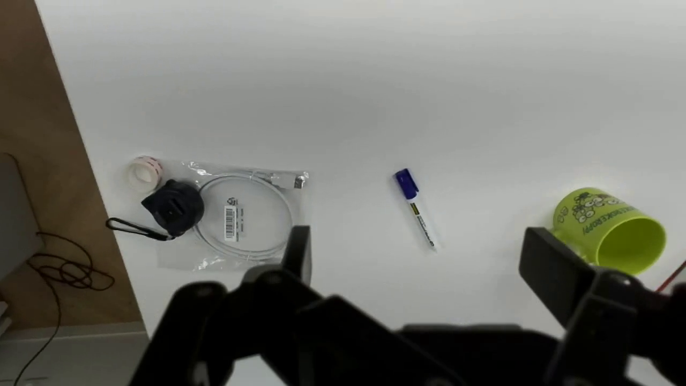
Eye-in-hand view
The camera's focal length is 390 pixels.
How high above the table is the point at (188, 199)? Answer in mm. about 31mm
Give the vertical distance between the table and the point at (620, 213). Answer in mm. about 79mm
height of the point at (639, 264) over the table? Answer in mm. about 86mm
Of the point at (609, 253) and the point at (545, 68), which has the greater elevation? the point at (609, 253)
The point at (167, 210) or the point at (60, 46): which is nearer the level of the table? the point at (60, 46)
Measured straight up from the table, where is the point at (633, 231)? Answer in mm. about 63mm
